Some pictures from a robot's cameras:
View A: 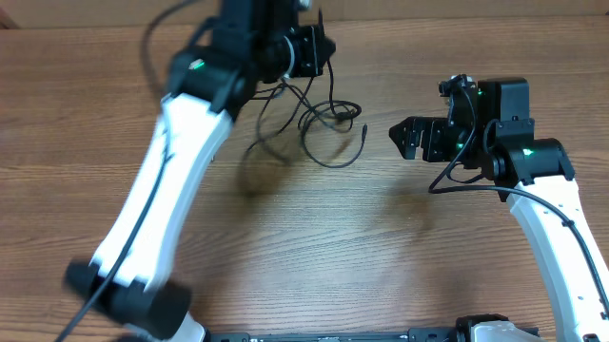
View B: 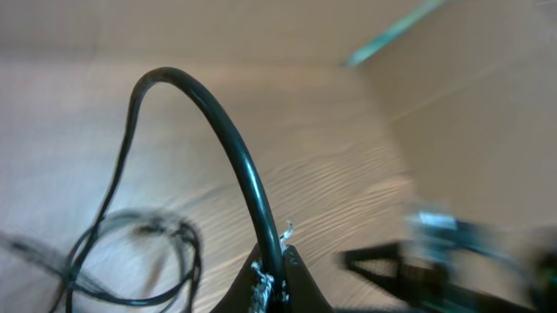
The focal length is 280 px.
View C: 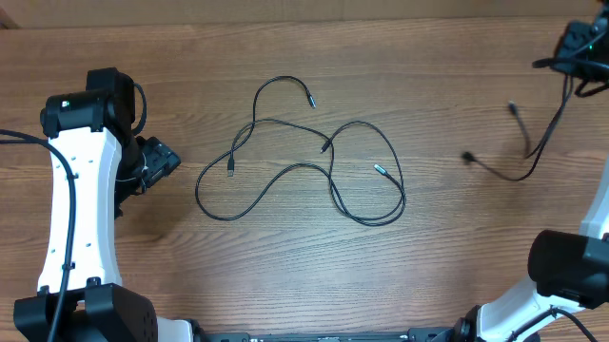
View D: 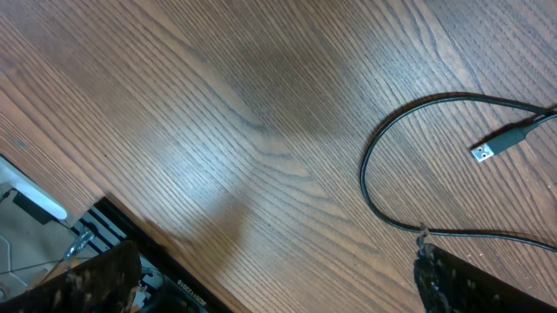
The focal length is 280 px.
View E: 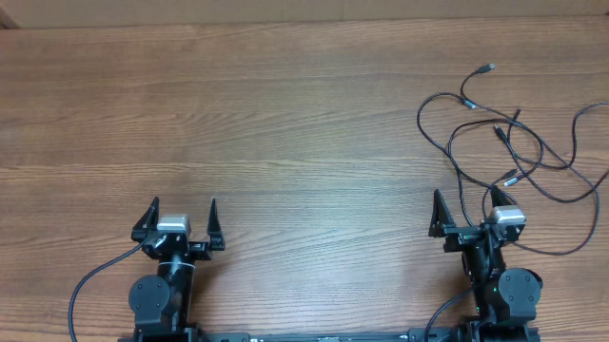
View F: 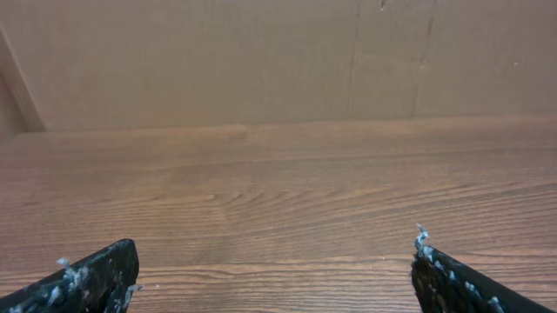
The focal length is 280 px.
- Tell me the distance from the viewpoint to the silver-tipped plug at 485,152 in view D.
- Measured from the camera, the silver-tipped plug at 485,152 in view D is 24.0 cm away.
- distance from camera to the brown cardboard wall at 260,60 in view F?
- The range from the camera to the brown cardboard wall at 260,60 in view F is 56.1 cm.
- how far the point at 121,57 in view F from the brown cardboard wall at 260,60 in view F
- From the point at 121,57 in view F to the brown cardboard wall at 260,60 in view F it is 27.3 cm.
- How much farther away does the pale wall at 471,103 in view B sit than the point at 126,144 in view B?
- The camera's distance to the pale wall at 471,103 in view B is greater than its distance to the point at 126,144 in view B by 29.2 cm.
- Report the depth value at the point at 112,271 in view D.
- From the lens, the point at 112,271 in view D is about 8.2 cm away.
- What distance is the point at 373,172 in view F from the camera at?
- Seen from the camera, the point at 373,172 in view F lies at a depth of 44.0 cm.
